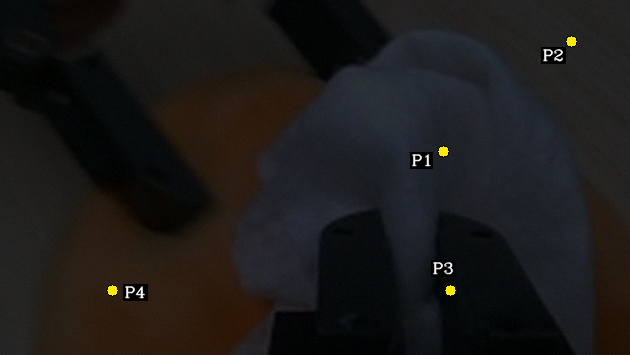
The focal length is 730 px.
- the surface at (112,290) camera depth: 11.9 centimeters
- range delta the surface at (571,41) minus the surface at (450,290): 21.9 centimeters
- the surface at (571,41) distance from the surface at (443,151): 21.6 centimeters
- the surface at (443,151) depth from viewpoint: 11.5 centimeters
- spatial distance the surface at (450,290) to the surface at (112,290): 5.9 centimeters
